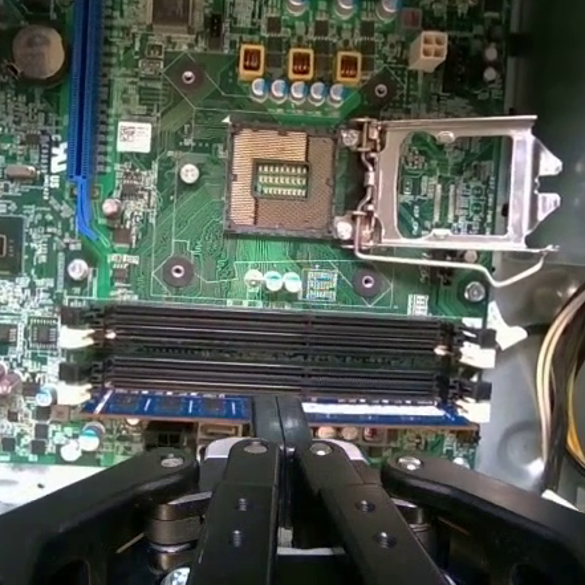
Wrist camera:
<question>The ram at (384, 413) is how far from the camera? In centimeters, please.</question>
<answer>~18 centimeters</answer>
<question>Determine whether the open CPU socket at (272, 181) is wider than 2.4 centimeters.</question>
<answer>yes</answer>
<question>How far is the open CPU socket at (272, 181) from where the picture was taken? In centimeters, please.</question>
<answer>~20 centimeters</answer>
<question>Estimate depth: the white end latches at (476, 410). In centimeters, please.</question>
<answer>~19 centimeters</answer>
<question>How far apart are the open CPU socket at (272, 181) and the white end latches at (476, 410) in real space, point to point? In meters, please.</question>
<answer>~0.12 meters</answer>
